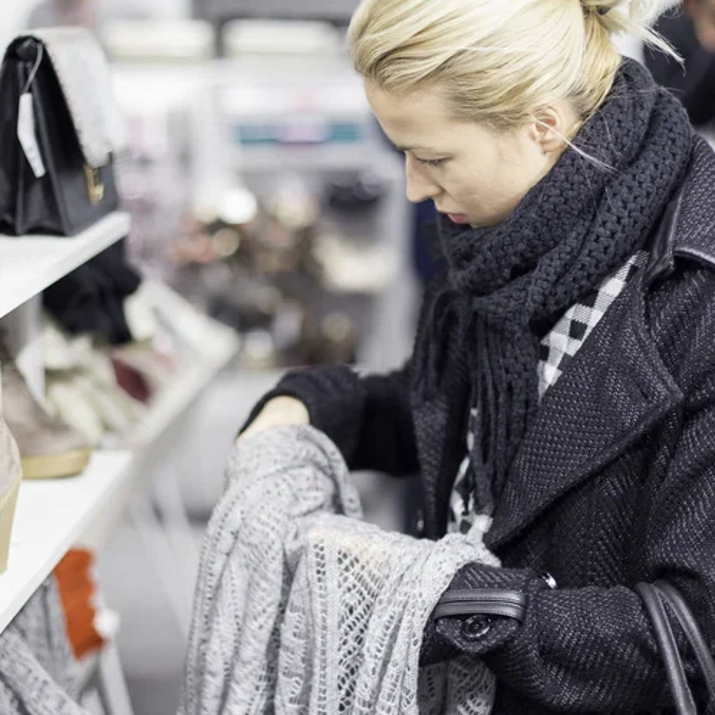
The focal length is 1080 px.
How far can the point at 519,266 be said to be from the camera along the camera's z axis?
1134mm

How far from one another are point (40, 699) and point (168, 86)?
9.35 ft

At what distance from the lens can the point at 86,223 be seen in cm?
149

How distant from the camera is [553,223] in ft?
3.57

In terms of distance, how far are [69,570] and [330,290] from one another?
7.34ft

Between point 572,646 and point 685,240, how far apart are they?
15.7 inches

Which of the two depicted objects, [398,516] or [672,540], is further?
[398,516]

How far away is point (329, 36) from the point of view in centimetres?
384

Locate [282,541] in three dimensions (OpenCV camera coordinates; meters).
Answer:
(-0.08, 0.20, 1.19)

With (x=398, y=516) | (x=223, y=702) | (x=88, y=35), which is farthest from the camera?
(x=398, y=516)

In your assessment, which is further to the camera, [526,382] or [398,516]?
[398,516]

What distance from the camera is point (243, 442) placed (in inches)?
51.5

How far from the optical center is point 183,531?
3.21 metres

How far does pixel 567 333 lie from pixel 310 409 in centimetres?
39

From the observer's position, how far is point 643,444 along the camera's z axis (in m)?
1.09

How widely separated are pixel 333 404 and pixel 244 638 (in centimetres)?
35

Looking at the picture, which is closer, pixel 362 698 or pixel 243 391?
pixel 362 698

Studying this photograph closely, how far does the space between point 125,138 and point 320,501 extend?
70 cm

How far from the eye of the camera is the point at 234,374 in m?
3.69

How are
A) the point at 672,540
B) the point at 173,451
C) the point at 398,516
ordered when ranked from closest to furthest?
the point at 672,540, the point at 173,451, the point at 398,516

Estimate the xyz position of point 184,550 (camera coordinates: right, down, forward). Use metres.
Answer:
(-0.50, 0.56, 3.12)

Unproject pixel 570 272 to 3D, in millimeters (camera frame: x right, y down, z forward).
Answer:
(216, -87, 1095)

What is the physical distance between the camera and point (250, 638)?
1.20 meters
